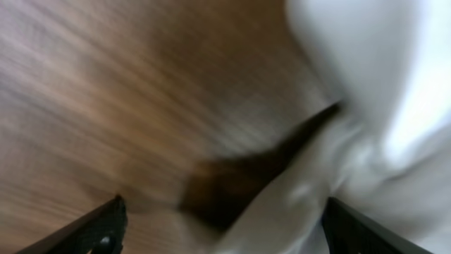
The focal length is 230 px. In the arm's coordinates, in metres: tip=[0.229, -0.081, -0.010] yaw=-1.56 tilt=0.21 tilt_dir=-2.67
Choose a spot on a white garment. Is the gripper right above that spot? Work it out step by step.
White garment: pixel (375, 162)
Spot straight below the gripper: (222, 196)
Offset right in the image ≈ 0.061 m
Offset up in the image ≈ 0.020 m
Image right, in the arm's axes = (cos(yaw), sin(yaw)) = (cos(-1.56), sin(-1.56)) = (0.011, -1.000)
Image up, in the arm's axes = (-sin(yaw), cos(yaw)) = (1.000, 0.011)
Move = offset right × image right + offset up × image up = 0.061 × (0.011, -1.000) + 0.020 × (1.000, 0.011) = (0.021, -0.061) m
Target = tip + move = (0.229, -0.081) + (0.021, -0.061) = (0.250, -0.142) m
Length of the move = √(0.021² + (-0.061)²) = 0.065 m
Lined up (within 0.02 m)? 0.065 ≥ 0.02, so no
